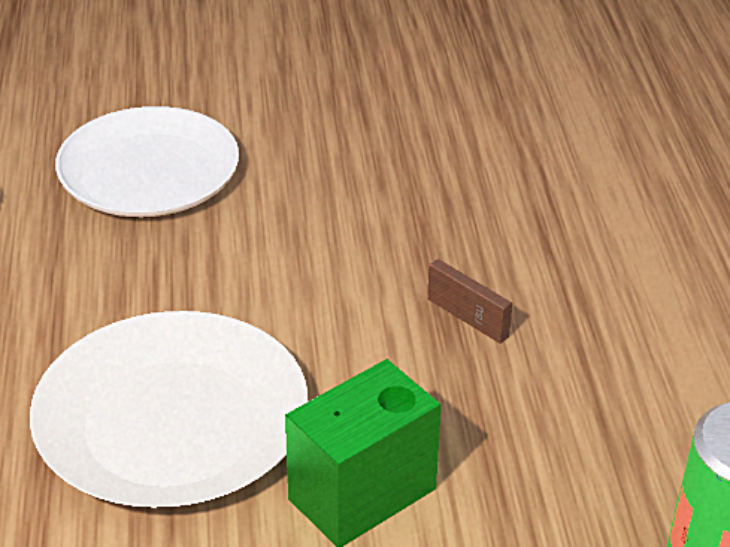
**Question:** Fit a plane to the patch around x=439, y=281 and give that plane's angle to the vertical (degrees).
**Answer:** 1

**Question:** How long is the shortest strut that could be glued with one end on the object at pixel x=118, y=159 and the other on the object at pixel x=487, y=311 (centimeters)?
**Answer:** 19.3

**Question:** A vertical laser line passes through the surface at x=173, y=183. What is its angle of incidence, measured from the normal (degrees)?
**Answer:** 0

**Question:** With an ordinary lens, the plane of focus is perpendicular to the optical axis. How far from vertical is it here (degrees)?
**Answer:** 40

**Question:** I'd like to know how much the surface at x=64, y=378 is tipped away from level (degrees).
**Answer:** 30

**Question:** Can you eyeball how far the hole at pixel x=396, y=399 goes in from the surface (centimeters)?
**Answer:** 1.1

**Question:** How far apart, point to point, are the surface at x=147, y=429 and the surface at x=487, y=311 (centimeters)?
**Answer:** 25.0

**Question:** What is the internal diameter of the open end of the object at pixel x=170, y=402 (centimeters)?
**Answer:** 17.8

